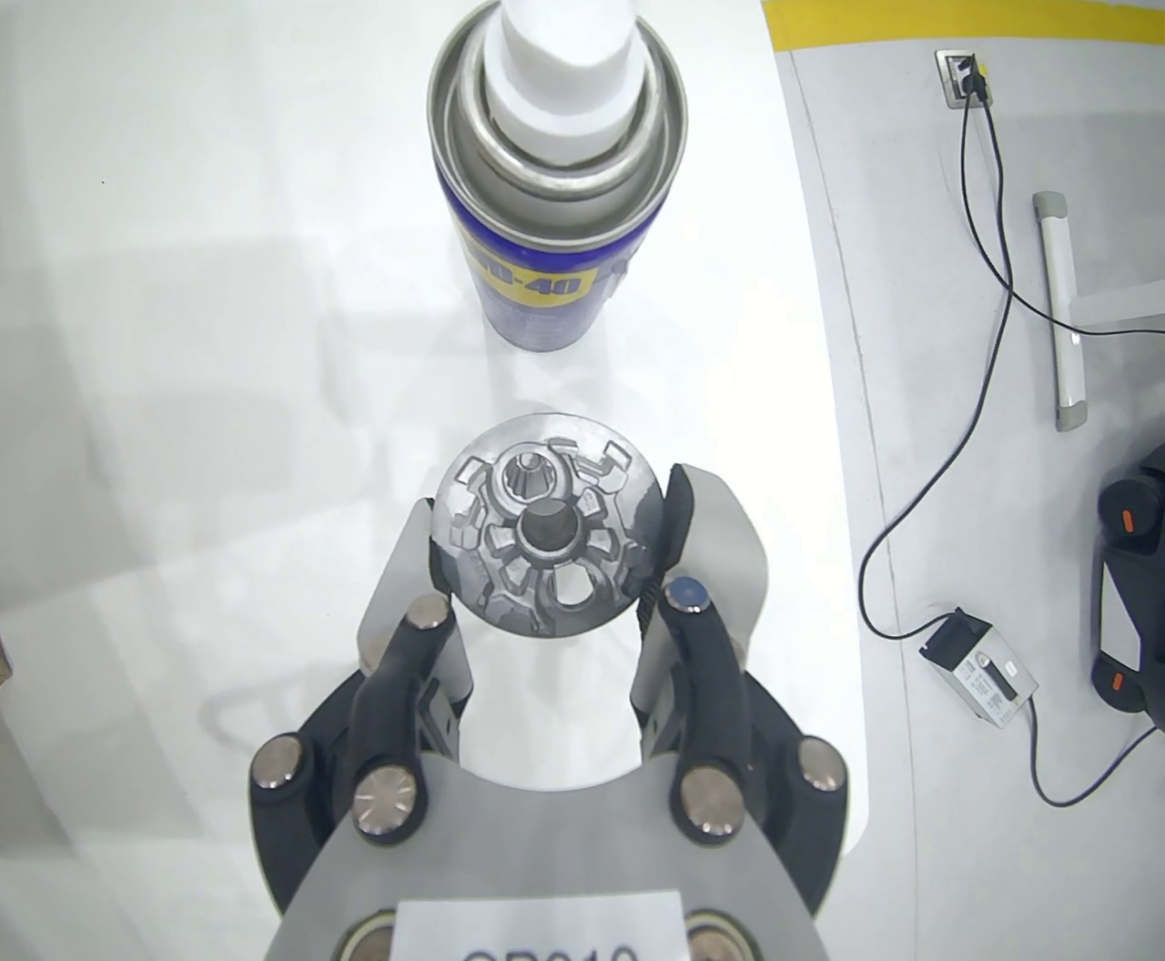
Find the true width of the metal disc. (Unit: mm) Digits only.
55

